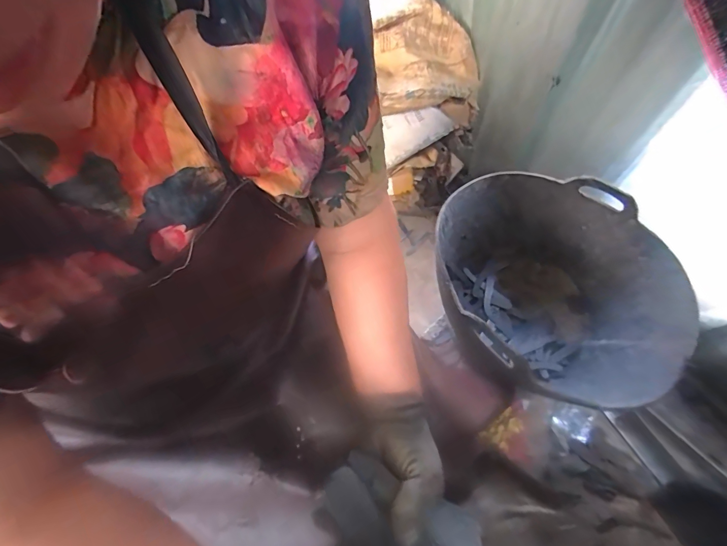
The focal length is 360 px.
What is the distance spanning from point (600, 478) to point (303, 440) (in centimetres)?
97.3

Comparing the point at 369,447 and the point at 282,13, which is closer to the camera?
the point at 282,13

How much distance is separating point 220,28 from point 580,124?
95.8cm

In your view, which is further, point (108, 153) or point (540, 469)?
point (540, 469)

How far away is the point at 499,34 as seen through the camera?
92.5 cm

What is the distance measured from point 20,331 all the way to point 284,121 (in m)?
0.179

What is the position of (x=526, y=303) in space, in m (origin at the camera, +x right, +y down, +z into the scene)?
(0.348, 0.066, 0.758)

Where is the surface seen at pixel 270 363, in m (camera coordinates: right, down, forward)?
(-0.101, 0.098, 0.388)

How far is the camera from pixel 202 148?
20.8 cm

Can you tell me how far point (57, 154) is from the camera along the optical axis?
17.2 centimetres

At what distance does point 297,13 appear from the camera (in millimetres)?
196

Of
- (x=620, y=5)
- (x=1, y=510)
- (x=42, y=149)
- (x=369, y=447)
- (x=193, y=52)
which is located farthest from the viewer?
(x=620, y=5)

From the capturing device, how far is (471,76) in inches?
42.05

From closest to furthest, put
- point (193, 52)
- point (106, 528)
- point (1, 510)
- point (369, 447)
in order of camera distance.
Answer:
point (193, 52), point (1, 510), point (106, 528), point (369, 447)

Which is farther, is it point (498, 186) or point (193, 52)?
point (498, 186)

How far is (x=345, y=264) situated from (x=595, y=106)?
83.0 centimetres

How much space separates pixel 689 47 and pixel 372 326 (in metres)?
0.759

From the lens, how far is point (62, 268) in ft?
0.616

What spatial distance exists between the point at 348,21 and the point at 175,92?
0.114 metres

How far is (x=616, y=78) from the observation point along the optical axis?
768mm

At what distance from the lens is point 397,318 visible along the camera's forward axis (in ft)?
1.178

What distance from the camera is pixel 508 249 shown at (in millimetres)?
791

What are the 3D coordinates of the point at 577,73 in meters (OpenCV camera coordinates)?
(0.464, -0.431, 0.769)
